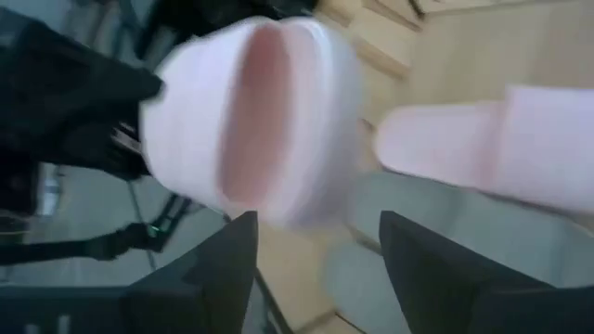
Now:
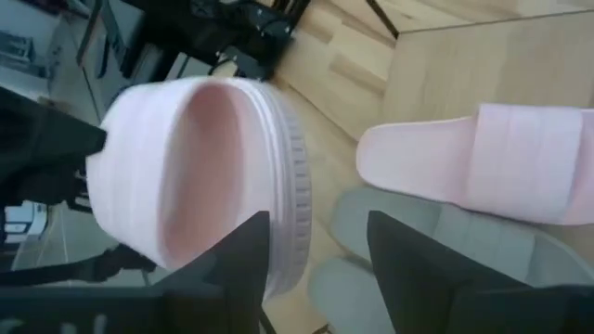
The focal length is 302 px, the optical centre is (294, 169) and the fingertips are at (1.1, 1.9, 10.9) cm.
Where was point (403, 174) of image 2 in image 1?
[422, 159]
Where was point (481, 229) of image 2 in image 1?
[504, 216]
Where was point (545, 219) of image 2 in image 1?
[574, 206]
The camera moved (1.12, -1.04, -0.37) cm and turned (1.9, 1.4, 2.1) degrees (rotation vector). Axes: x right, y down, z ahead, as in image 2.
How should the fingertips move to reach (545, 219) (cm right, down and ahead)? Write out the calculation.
In image 1: (574, 206)
Lens distortion: small
Without the rotation = (574, 206) rotated by (-1.9, -1.4, -2.1) degrees = (563, 205)
Shift in x = 563 − 545 = 18 px
Pixels from centre = 563 − 294 = 269 px
Depth = (focal length × move right − pixels from centre × move ahead) ÷ shift = (302 × 1.12 − 269 × (-0.37)) ÷ 18 = (338.24 − (-99.53)) ÷ 18 = 437.77 ÷ 18 = 24.3 cm
Right of the camera ≈ 20.5 cm
Down from the camera ≈ 4.1 cm
Offset = (right, down, depth) − fingertips = (20.5, 4.1, 24.3) − (1.1, 1.9, 10.9) = (19.4, 2.2, 13.4) cm
Between the fingers? no
